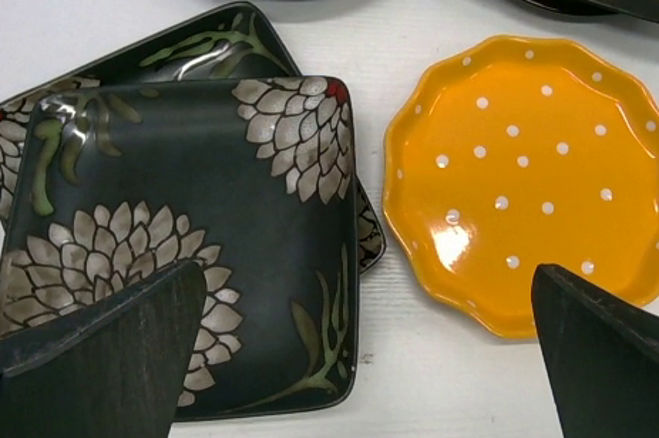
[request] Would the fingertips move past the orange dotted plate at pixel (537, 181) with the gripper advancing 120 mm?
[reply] No
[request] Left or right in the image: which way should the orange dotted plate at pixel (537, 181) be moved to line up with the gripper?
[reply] Left
